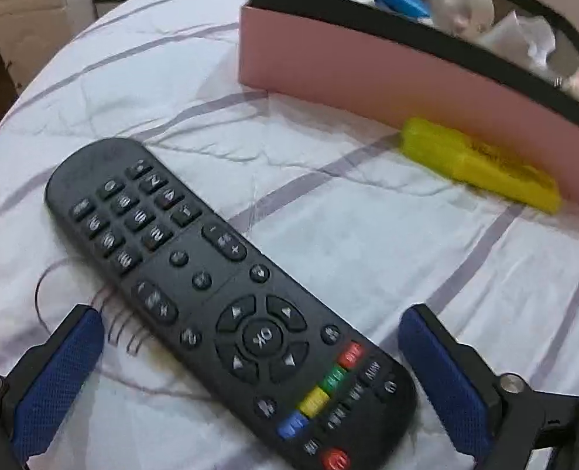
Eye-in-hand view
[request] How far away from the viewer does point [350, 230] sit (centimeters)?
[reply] The distance from the camera to point [350, 230] is 14.0 cm.
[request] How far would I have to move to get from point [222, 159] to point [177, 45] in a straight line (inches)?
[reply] Point [177, 45] lies at a distance from point [222, 159] of about 3.9 in.
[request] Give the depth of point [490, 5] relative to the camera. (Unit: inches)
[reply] The camera is separated from point [490, 5] by 6.4 in.
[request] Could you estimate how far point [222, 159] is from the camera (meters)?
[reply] Point [222, 159] has a depth from the camera of 0.148 m.
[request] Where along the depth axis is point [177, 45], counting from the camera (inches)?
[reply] Relative to the camera, point [177, 45] sits at a depth of 7.4 in.
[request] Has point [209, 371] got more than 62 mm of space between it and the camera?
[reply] Yes.
